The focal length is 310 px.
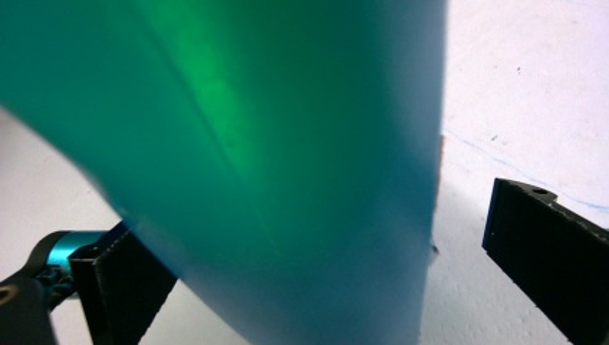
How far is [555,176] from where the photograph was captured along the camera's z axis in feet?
0.52

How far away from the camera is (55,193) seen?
239 mm

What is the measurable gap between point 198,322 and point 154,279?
85mm

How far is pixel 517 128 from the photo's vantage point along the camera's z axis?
0.593 ft

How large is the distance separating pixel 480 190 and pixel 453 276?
0.167ft

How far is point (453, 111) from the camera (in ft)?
0.66

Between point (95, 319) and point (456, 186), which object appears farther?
point (456, 186)

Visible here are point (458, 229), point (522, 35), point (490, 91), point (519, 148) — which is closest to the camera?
point (458, 229)

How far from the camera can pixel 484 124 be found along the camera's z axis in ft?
0.62

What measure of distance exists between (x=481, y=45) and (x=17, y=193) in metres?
0.38

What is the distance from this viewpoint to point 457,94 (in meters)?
0.21

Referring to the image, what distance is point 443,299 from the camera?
5.20 inches

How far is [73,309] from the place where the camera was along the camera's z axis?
6.70 inches

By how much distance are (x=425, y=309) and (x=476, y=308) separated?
0.02 meters

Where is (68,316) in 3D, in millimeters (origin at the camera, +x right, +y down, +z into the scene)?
(-128, 79, 168)

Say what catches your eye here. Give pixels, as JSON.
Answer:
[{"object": "bottle", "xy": [273, 157]}]

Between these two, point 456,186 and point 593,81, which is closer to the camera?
point 456,186

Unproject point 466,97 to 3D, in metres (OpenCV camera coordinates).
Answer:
(0.107, -0.050, 0.206)
